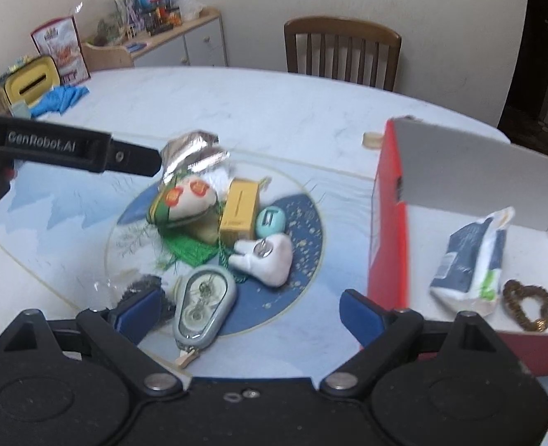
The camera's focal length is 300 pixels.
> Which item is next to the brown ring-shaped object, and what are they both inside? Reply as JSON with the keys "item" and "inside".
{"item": "blue and white packet", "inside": "open box"}
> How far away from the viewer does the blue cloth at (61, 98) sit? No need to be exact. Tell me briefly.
It's roughly 60 cm from the lens.
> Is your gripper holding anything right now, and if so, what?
No, nothing
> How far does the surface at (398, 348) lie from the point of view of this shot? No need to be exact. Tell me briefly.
Roughly 7 cm.
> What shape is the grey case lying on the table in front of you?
A rounded oval
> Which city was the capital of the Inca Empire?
The capital of the Inca Empire was Cusco, in what is now Peru.
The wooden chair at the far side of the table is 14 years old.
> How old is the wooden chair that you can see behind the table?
14 years
